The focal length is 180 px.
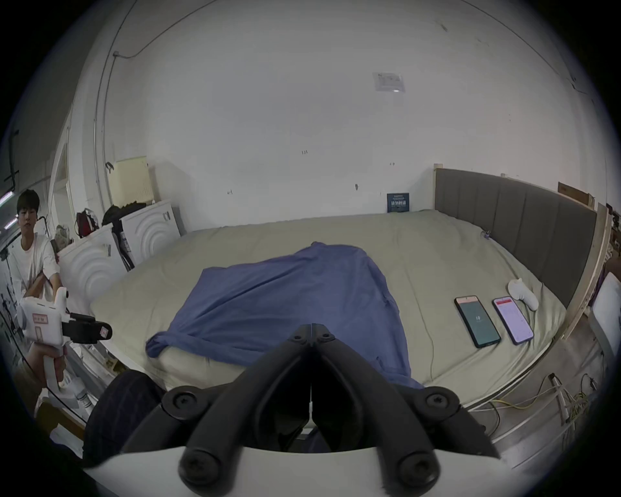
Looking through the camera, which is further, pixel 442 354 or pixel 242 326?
pixel 242 326

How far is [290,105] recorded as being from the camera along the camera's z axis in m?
1.028

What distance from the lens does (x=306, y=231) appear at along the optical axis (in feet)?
3.273

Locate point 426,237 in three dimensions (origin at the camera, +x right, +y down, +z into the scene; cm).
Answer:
(51.3, -5.3, 71.4)

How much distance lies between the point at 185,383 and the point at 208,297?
0.295 meters

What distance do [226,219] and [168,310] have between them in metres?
1.104

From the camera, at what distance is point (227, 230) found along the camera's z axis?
1.244m

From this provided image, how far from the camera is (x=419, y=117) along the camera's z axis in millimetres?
937

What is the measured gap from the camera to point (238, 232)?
1.154m

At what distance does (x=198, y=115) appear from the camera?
1073 millimetres

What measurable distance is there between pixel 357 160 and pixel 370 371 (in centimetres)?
131.1

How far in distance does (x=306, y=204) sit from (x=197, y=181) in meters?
0.987

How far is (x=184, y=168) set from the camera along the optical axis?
1283 millimetres

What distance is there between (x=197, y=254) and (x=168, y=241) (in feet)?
2.399

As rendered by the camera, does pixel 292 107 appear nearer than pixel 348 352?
No

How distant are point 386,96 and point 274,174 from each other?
100.4 cm

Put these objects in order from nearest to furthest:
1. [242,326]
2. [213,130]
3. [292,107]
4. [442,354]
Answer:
1. [442,354]
2. [242,326]
3. [292,107]
4. [213,130]

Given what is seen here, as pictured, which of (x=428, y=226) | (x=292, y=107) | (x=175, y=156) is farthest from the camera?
(x=175, y=156)

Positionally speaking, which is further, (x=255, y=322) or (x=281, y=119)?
(x=281, y=119)

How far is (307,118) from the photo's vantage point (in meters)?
1.062

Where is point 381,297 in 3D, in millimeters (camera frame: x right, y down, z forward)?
(177, 123, 430)

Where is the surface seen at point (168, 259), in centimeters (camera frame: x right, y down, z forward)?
(-81.9, 6.4, 85.7)

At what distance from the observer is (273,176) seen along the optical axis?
4.136 feet
